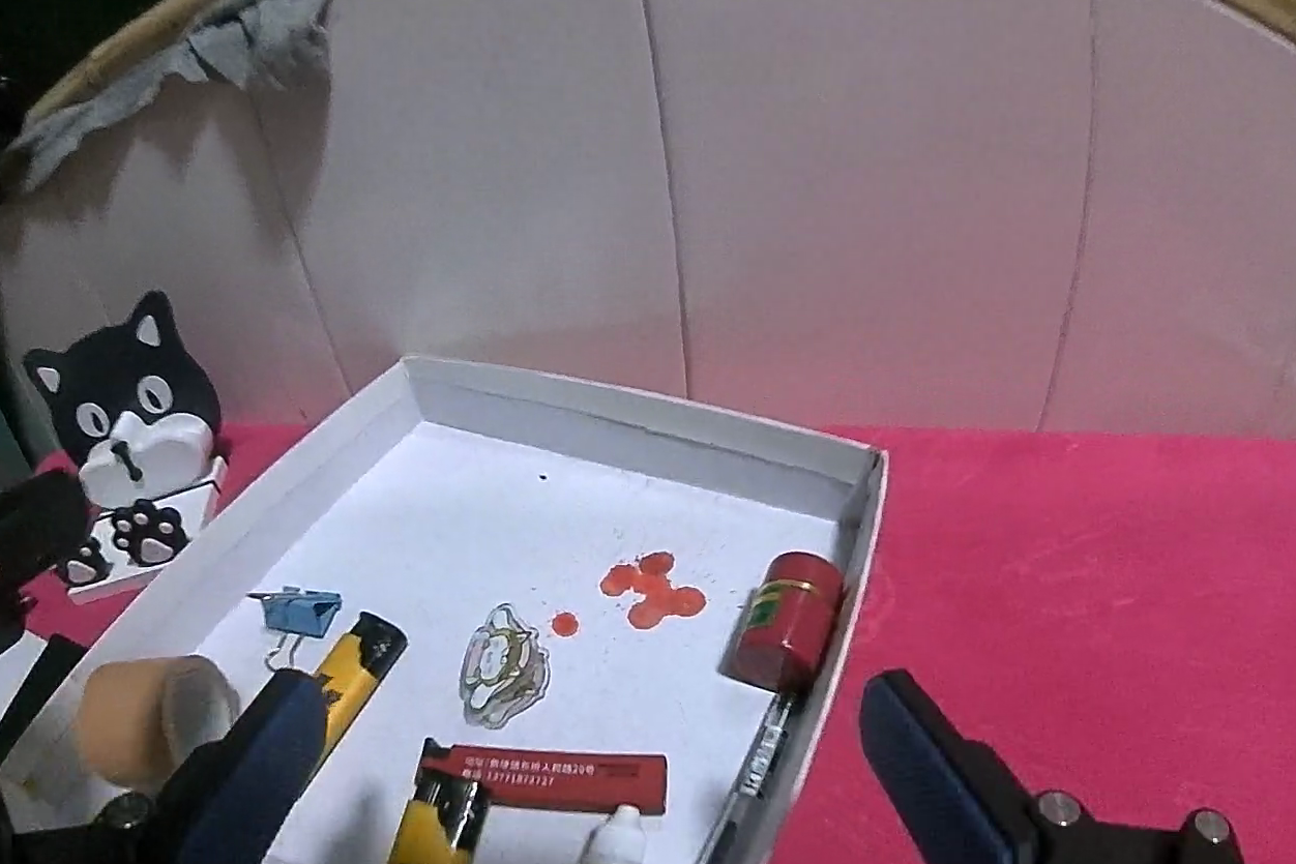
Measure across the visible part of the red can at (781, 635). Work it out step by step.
True size ≈ 4.9 cm
Endpoints: (761, 690), (812, 553)
Apparent size = √((812 − 761)² + (690 − 553)²) = 146 px
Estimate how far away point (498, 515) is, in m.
0.288
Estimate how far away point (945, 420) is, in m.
0.291
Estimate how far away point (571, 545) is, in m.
0.268
